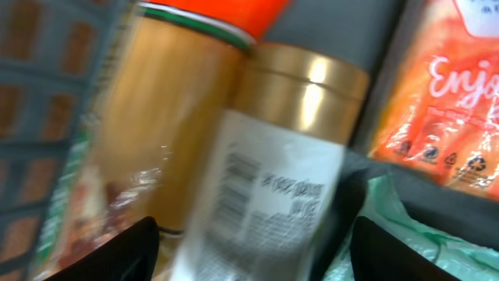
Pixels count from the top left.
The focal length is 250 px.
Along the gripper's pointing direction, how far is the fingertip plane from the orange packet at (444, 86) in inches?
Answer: 0.5 in.
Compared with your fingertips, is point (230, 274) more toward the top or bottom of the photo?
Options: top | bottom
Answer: bottom
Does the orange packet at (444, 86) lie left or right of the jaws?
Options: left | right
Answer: right
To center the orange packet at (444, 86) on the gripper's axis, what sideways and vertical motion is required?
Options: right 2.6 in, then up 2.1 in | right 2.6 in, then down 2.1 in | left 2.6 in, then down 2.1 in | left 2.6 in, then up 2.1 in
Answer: right 2.6 in, then up 2.1 in
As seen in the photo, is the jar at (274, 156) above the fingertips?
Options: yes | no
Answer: yes
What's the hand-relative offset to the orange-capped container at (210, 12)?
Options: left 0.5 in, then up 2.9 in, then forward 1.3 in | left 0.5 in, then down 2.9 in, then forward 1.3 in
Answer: left 0.5 in, then up 2.9 in, then forward 1.3 in
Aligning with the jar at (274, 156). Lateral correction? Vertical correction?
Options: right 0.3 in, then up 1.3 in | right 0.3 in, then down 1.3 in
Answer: right 0.3 in, then up 1.3 in
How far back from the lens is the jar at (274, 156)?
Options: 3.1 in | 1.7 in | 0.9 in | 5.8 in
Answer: 3.1 in
